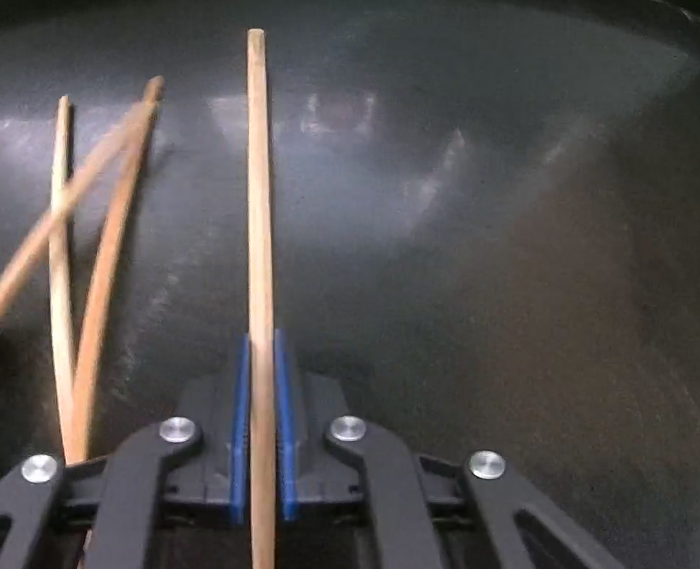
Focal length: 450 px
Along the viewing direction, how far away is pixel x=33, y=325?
134 mm
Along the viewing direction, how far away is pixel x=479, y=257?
156 mm
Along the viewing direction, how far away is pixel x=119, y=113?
156 mm
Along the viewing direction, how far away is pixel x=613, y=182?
170 mm
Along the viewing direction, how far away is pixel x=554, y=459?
143 mm
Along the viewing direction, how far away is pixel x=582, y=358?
152 mm
